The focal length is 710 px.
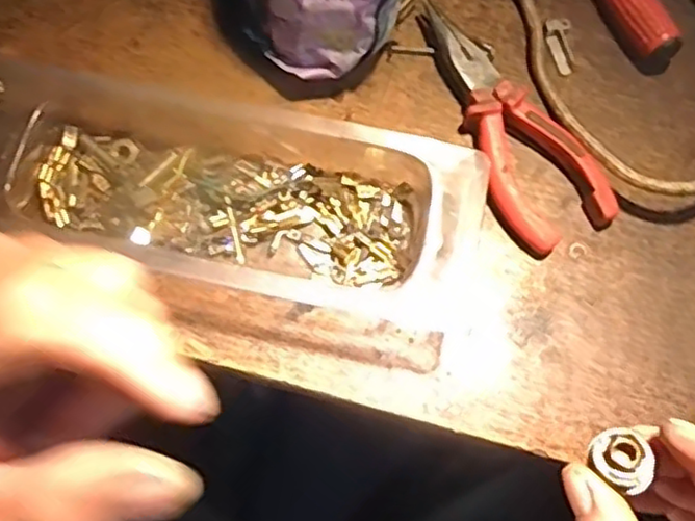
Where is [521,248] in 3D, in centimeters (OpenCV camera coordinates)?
(8.6, -0.6, 35.0)

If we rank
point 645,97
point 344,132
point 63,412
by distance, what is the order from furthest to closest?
point 645,97 > point 344,132 > point 63,412

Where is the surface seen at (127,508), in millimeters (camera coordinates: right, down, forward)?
(-51, 57, 167)

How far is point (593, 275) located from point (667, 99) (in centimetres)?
11.0

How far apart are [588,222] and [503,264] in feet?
0.16

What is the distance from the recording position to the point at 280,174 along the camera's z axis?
34.9 centimetres

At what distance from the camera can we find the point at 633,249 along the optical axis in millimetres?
354

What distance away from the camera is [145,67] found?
37.4cm

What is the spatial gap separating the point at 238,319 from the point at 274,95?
0.400 feet

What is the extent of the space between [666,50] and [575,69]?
4.6 centimetres

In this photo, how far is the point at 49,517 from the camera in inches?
6.64

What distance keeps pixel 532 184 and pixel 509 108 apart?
4.0cm

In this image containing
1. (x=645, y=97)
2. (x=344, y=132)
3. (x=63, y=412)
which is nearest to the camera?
(x=63, y=412)

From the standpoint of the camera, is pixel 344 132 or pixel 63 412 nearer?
pixel 63 412

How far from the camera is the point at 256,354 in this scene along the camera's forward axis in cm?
33.3

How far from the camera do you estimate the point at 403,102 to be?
14.80 inches

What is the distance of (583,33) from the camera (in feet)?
1.27

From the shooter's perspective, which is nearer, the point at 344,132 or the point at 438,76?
the point at 344,132

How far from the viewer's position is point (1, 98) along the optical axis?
0.34m

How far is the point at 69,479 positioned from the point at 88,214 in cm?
20.2

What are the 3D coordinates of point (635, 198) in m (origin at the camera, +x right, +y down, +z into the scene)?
(0.147, -0.032, 0.363)

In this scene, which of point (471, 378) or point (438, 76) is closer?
point (471, 378)

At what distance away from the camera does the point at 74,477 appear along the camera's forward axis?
16.8cm
